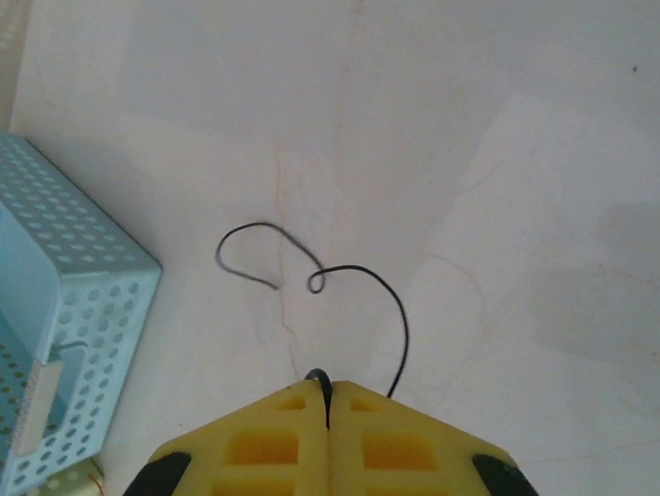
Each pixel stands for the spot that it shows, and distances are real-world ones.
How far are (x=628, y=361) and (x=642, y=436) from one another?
1.14 inches

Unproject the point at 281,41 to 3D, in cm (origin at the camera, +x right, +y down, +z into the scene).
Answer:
(-2.9, -12.4, 26.7)

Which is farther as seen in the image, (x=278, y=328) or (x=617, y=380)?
(x=278, y=328)

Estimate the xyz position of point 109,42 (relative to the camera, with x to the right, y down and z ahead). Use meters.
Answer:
(-0.184, -0.171, 0.366)

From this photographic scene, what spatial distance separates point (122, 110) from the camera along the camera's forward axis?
358 mm

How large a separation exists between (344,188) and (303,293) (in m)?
0.066

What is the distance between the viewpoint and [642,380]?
0.175m

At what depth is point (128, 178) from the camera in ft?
1.170

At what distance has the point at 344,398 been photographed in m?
0.082

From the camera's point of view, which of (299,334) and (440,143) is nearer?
(440,143)

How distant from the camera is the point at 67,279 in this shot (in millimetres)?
266

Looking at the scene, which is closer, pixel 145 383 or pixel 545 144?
pixel 545 144

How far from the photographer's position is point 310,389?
0.283 ft

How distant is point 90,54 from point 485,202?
1.187 feet

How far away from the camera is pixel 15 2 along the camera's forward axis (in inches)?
17.79

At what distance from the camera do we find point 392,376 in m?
0.235

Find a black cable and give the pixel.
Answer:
[405,327]

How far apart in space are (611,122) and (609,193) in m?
0.028
